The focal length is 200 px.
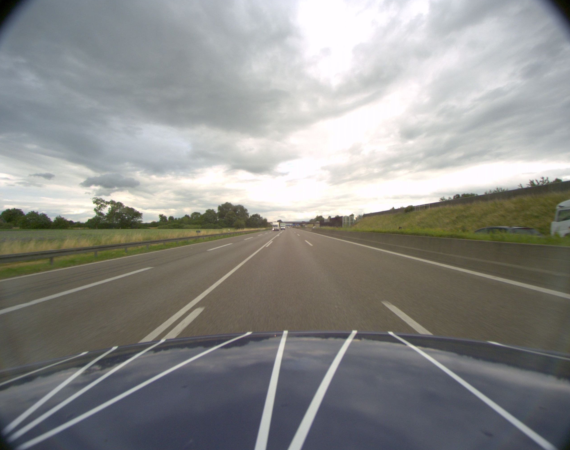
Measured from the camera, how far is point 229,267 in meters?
8.69

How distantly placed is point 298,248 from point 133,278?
9879 millimetres

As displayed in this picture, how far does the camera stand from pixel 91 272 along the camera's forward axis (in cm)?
822

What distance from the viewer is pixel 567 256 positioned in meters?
4.51

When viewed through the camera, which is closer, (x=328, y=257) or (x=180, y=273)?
(x=180, y=273)

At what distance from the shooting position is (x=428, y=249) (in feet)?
29.4

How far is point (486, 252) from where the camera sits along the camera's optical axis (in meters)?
6.35

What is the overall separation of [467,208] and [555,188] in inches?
482

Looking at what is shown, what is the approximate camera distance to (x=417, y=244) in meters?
9.78

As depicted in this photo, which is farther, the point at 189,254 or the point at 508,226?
the point at 508,226

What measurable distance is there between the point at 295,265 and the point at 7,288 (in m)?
9.10

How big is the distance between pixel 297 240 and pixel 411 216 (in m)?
49.1

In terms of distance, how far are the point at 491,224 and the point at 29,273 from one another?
4774 centimetres

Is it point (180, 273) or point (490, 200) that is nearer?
point (180, 273)

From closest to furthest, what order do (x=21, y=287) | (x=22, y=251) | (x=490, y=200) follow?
(x=21, y=287) < (x=22, y=251) < (x=490, y=200)

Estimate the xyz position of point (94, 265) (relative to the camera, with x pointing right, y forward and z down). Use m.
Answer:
(-9.00, 9.65, 1.94)

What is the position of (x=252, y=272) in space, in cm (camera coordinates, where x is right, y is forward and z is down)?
(-119, 746, 175)

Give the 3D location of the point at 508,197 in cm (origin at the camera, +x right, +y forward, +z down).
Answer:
(3882, 3535, -480)

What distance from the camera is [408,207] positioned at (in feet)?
209

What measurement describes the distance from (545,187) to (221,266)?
47315mm

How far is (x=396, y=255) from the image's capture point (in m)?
10.4

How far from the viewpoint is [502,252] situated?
5.91 m

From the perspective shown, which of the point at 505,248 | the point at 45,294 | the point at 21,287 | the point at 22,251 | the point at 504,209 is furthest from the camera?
the point at 504,209
